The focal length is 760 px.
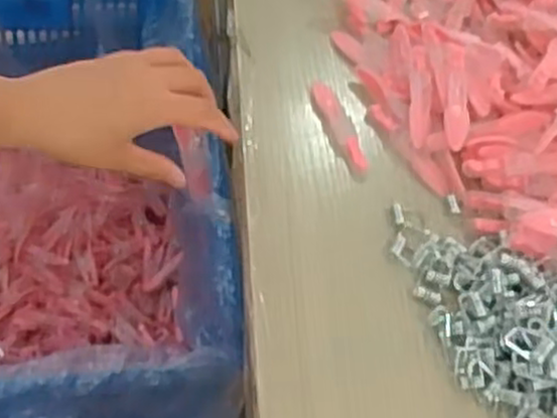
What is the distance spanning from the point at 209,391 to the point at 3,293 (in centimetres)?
36.3

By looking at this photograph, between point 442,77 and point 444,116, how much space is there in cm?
2.7

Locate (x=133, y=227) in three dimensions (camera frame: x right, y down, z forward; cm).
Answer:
(-21.8, 2.7, 112.4)

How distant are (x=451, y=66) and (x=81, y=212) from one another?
2.253ft

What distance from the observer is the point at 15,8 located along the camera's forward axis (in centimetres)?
112.0

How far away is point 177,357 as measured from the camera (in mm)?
768

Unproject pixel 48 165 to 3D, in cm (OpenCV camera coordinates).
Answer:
(-36.1, -6.7, 115.4)

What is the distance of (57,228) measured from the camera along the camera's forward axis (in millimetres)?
1057

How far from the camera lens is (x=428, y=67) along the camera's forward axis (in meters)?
0.524

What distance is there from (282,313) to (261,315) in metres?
0.013

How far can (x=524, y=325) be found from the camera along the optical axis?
1.420 ft

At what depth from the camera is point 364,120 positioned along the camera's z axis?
0.523 m

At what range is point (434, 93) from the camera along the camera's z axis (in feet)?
1.698

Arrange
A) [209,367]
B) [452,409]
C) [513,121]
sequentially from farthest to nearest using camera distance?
[209,367] → [513,121] → [452,409]

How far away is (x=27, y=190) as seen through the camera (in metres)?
1.102

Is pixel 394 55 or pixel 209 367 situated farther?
pixel 209 367

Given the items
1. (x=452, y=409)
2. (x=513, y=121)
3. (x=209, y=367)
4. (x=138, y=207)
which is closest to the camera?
(x=452, y=409)

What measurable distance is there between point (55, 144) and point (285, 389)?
0.188 meters

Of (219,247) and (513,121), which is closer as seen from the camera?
(513,121)

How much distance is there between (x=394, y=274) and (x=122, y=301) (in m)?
0.645

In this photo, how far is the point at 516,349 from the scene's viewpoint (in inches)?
16.98

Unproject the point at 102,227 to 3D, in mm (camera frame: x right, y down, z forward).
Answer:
(-254, 26, 1072)
